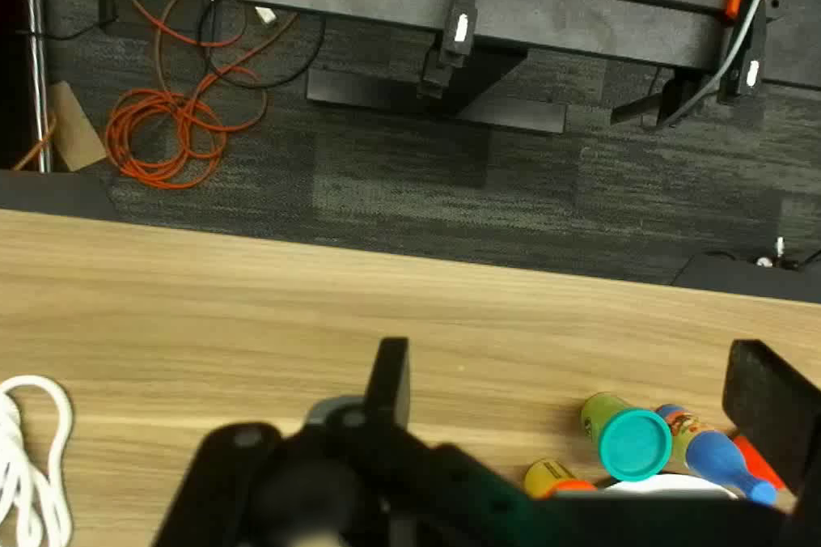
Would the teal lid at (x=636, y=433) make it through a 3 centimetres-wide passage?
Nope
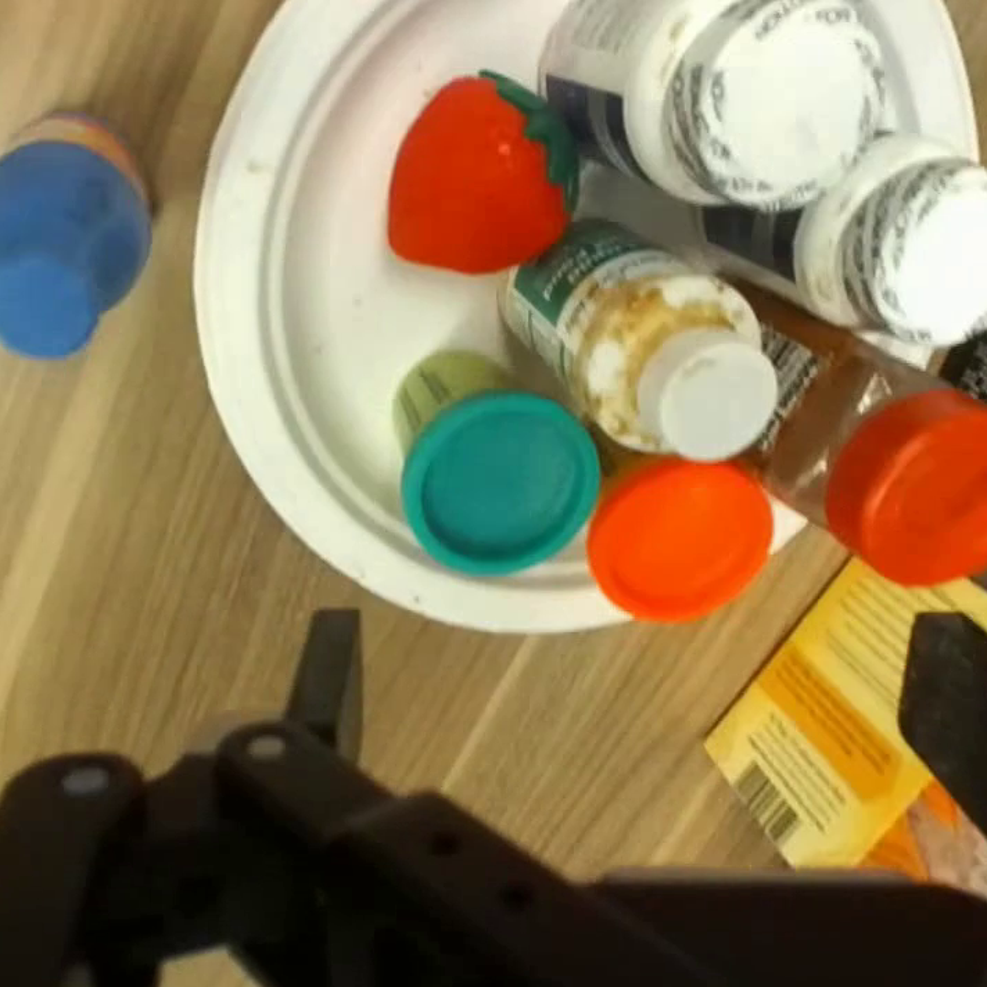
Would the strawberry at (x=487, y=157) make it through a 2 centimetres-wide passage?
Nope
